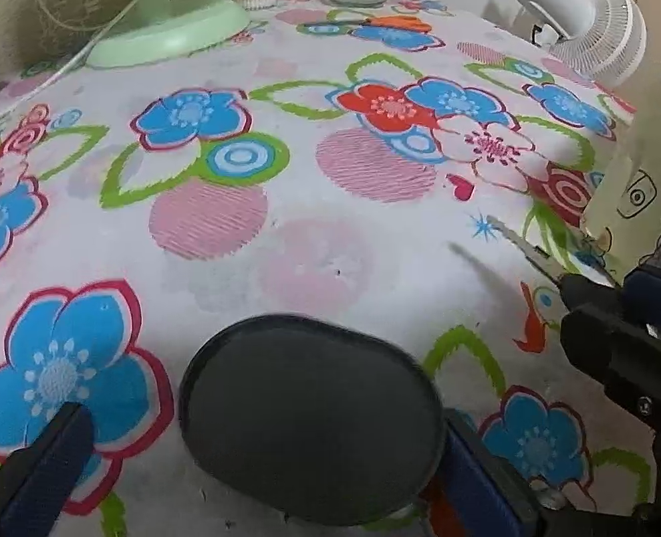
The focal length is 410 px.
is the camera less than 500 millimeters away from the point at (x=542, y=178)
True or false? True
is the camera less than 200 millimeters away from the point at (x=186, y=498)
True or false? True
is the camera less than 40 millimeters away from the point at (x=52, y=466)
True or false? False
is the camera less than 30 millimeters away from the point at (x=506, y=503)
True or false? False
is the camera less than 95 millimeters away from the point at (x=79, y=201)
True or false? False
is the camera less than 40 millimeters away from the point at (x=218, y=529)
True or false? False
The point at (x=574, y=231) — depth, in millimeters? Maybe 180 millimeters.
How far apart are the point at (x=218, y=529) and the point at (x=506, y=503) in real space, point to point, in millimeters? Straight line: 77 millimeters.
